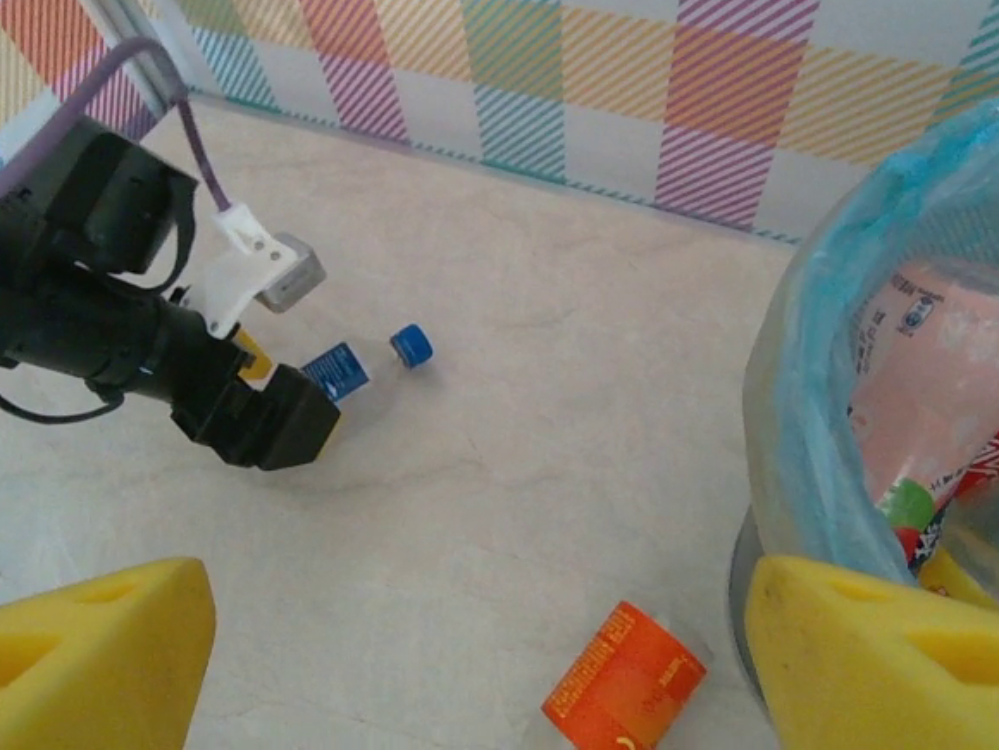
Prompt: A puck slides from the bin at (x=822, y=356) horizontally toward the right border of the image. Will it go over the image's central vertical line?
Response: no

Prompt: If the gripper and the orange bottle at (x=624, y=681) were listed in the camera's left-to-right order, would the orange bottle at (x=624, y=681) come first?
Response: no

Prompt: Of two statements, 'the bin at (x=822, y=356) is left of the centre' and 'the bin at (x=822, y=356) is right of the centre', which is false, the second or the first?
Response: the first

